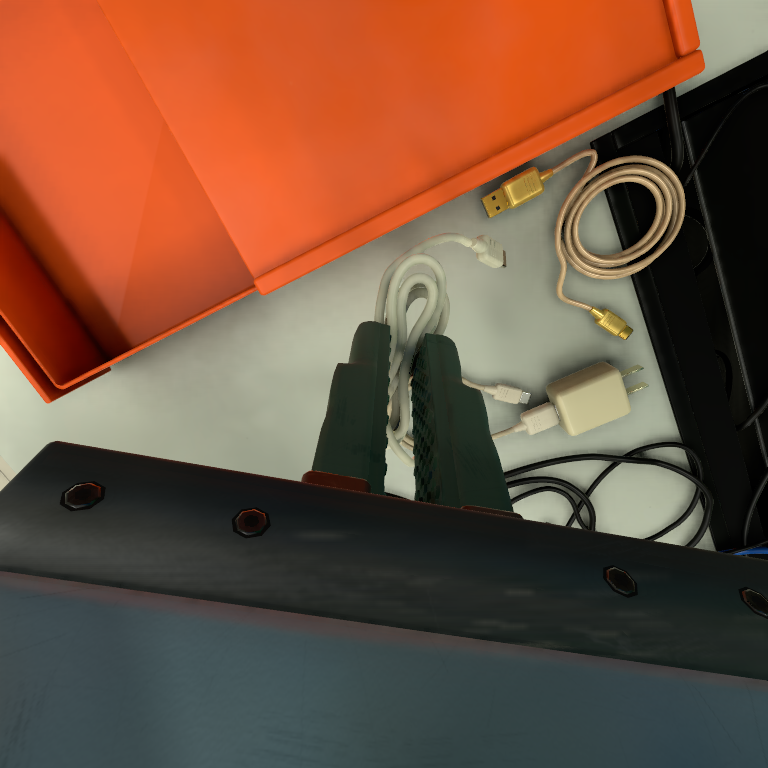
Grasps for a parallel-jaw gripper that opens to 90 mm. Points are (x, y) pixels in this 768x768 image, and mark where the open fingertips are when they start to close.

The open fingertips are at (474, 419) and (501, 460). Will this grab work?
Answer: No

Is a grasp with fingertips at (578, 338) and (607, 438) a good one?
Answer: Yes

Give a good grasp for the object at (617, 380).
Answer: [[537, 371], [562, 442]]

